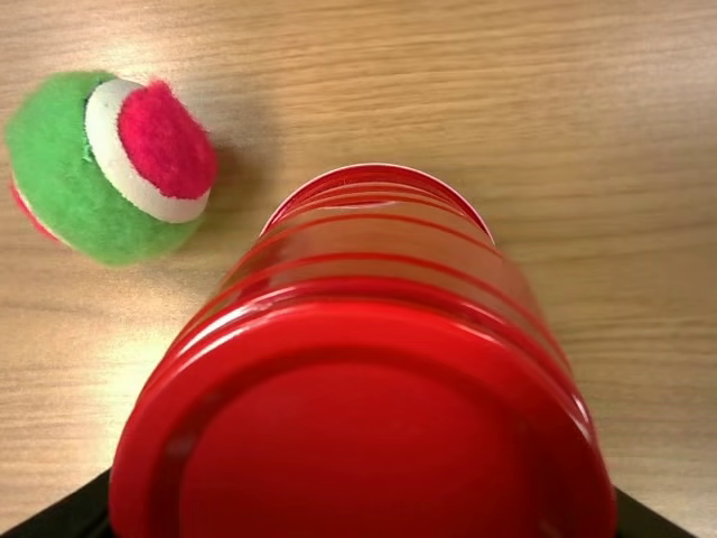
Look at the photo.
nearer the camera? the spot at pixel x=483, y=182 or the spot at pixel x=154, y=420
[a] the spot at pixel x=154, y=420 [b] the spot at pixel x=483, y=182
a
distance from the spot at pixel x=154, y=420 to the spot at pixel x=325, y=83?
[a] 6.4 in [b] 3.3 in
a
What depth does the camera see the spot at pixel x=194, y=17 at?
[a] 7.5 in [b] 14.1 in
a
